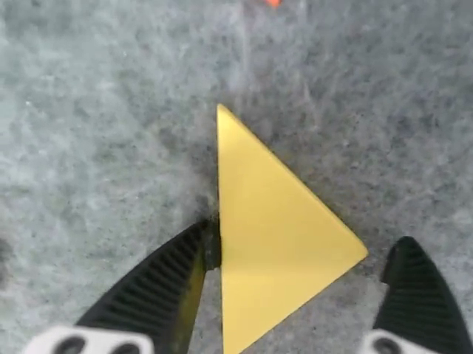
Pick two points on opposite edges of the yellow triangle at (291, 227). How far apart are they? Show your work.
Real size ≈ 4.2 cm
Edge pixels: (220, 229), (345, 226)
Apparent size = sqrt((345 - 220)^2 + (229 - 226)^2) = 125 px
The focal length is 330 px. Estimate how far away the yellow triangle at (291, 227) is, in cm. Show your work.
Distance = focal length * real size / apparent size = 330 * 4.2 / 125 = 11.1 cm
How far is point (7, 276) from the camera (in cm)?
12.5
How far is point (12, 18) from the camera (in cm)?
9.4
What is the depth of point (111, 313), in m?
0.08
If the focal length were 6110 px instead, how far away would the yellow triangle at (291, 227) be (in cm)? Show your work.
Distance = focal length * real size / apparent size = 6110 * 4.2 / 125 = 205.3 cm
